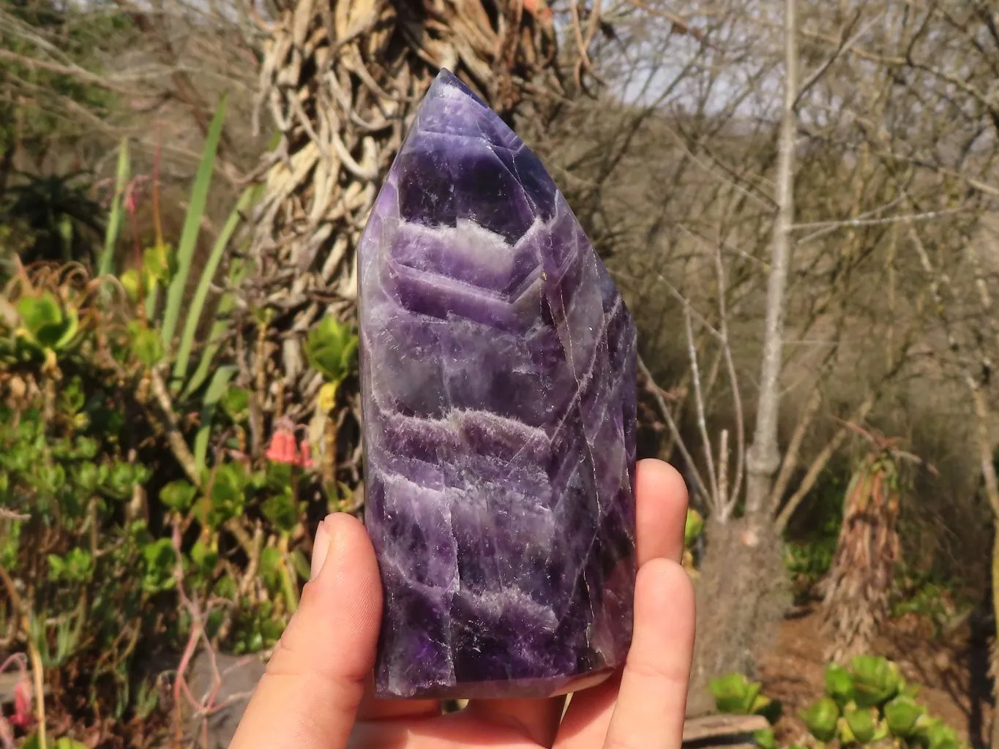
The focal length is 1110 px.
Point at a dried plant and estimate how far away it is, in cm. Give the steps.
Pixel: (864, 551)
Opposite edges: (844, 661), (886, 439)
Apparent size = sqrt((886 - 844)**2 + (661 - 439)**2) = 226 px
Real size ~ 52.8 cm
Depth = focal length * real size / apparent size = 1110 * 52.8 / 226 = 259.3 cm
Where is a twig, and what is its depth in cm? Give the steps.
Pixel: (672, 428)
Opposite edges: (638, 357), (705, 497)
Apparent size = sqrt((705 - 638)**2 + (497 - 357)**2) = 155 px
Real size ~ 30.3 cm
Depth = focal length * real size / apparent size = 1110 * 30.3 / 155 = 217.0 cm
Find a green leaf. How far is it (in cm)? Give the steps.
Pixel: (192, 224)
Opposite edges: (164, 347), (224, 95)
Apparent size = sqrt((224 - 164)**2 + (347 - 95)**2) = 259 px
Real size ~ 41.2 cm
Depth = focal length * real size / apparent size = 1110 * 41.2 / 259 = 176.6 cm
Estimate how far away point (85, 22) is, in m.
2.806
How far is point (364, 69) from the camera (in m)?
1.593
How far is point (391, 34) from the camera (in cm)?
162.4
